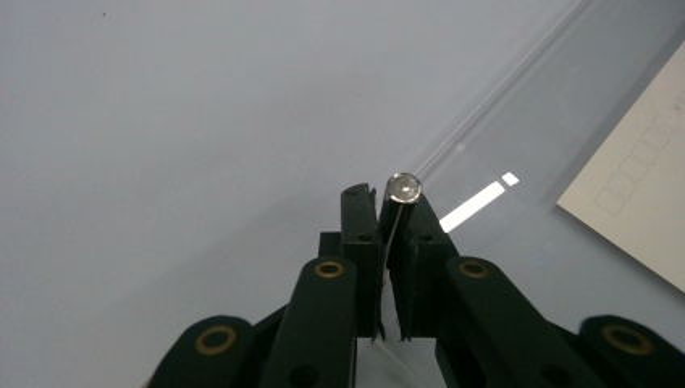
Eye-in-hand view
the spot at (535, 49) range from camera (centimeters) ... 17.9
distance the small metal pin at (404, 188) to the spot at (432, 366) (centimeters) ... 4.9
farther from lens, the spot at (501, 44) or the spot at (346, 175) ... spot at (501, 44)
